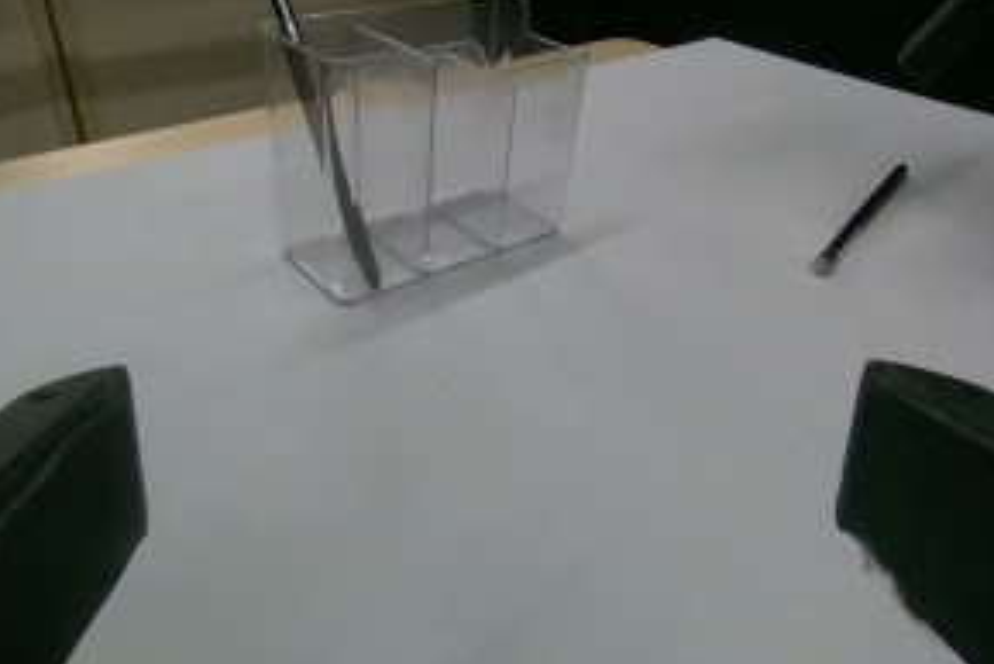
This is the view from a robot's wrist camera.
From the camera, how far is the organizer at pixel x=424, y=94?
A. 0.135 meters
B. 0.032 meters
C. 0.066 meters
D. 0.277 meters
D.
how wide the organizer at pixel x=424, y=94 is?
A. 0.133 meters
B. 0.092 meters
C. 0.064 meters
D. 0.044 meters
A.
